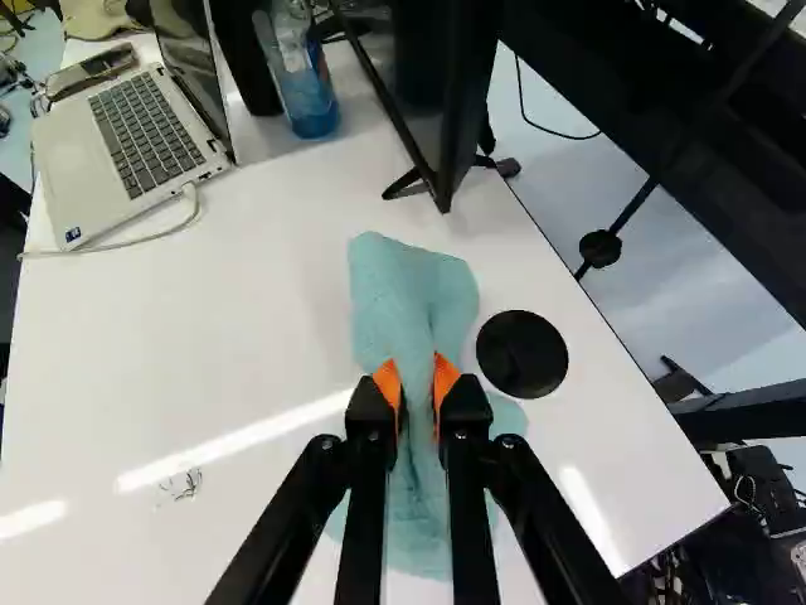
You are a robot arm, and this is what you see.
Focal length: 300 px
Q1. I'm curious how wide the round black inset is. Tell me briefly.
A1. About 89 millimetres across.

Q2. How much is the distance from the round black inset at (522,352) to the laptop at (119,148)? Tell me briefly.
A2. Best guess: 592 millimetres.

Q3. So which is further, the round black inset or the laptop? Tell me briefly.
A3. The laptop, I'd say.

